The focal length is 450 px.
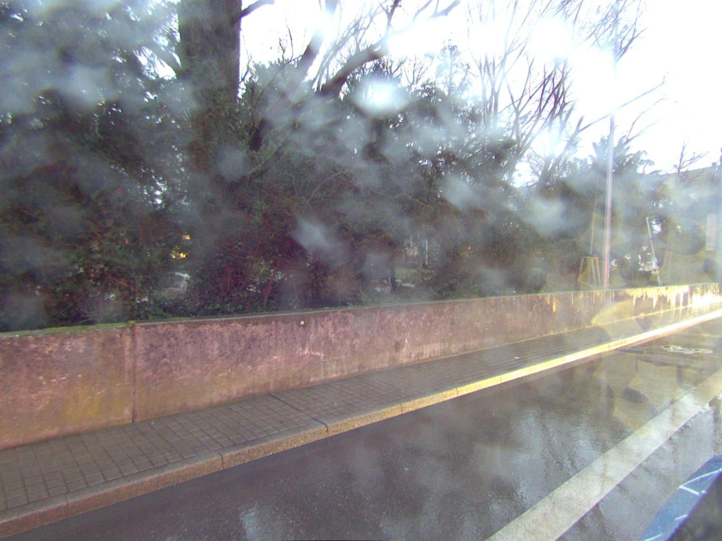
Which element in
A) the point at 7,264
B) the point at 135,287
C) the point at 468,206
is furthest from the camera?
the point at 135,287

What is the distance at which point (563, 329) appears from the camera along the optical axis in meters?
9.72

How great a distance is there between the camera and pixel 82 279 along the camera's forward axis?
5019 millimetres

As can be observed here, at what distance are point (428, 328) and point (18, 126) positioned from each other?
5728 millimetres

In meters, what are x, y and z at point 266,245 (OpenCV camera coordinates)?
(-1.44, -0.37, 6.72)

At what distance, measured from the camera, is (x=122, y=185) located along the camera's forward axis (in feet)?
17.9

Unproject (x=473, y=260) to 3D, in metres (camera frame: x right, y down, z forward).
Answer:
(2.36, -0.20, 9.64)

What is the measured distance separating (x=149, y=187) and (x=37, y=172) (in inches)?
47.5

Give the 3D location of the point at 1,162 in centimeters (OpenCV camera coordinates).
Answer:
(-373, -108, 442)

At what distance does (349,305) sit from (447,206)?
2.80m

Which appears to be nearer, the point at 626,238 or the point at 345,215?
the point at 345,215

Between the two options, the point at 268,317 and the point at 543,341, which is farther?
the point at 543,341

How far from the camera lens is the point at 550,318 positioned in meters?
9.18

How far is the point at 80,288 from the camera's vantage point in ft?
17.6

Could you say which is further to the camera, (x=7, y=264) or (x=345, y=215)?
(x=345, y=215)

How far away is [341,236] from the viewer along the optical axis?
682 cm

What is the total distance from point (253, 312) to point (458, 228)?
17.4 feet

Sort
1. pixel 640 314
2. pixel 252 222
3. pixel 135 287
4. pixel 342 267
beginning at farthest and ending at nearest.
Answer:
pixel 135 287
pixel 640 314
pixel 342 267
pixel 252 222

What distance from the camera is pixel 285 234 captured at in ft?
23.0

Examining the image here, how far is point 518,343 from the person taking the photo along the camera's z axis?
808cm

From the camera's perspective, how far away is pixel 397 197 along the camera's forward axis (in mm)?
8532

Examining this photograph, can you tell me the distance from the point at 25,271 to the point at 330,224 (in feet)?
12.3

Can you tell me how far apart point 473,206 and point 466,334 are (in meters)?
2.82
